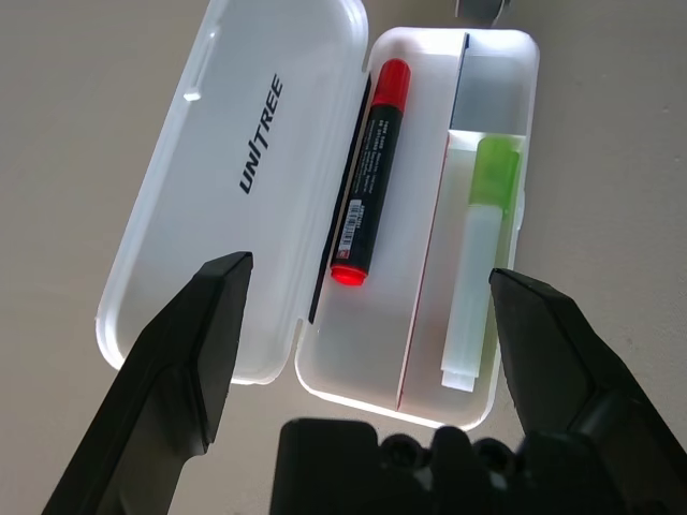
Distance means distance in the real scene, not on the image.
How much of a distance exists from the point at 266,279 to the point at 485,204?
0.331 ft

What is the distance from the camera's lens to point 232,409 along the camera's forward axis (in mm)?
205

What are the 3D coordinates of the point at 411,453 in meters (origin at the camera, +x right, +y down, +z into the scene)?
(0.010, 0.029, 0.062)

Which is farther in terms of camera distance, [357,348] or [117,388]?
[357,348]

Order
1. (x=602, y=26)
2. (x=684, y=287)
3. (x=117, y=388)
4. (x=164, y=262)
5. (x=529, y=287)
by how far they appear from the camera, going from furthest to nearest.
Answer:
1. (x=602, y=26)
2. (x=684, y=287)
3. (x=164, y=262)
4. (x=529, y=287)
5. (x=117, y=388)

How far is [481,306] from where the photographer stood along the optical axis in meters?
0.173

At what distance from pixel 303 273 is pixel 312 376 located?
4.8 cm

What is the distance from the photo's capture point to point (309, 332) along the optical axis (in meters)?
0.200

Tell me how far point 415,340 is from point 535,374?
10.3cm

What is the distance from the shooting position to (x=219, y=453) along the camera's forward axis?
0.658 ft

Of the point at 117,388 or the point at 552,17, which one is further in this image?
the point at 552,17

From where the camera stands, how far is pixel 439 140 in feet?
0.721

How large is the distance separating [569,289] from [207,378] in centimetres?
16.6

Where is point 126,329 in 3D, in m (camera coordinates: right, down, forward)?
(-0.065, 0.021, 0.128)

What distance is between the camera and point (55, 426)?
224 mm

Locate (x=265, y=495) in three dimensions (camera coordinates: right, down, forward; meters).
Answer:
(-0.035, 0.107, 0.190)

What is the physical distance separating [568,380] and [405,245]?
0.429ft

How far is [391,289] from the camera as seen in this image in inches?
7.99

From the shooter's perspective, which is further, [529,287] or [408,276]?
[408,276]

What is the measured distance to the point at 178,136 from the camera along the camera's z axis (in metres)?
0.138

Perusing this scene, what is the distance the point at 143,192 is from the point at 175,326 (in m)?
0.066

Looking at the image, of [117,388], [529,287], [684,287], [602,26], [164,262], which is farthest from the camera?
[602,26]

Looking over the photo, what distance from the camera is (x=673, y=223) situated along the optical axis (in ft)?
0.613
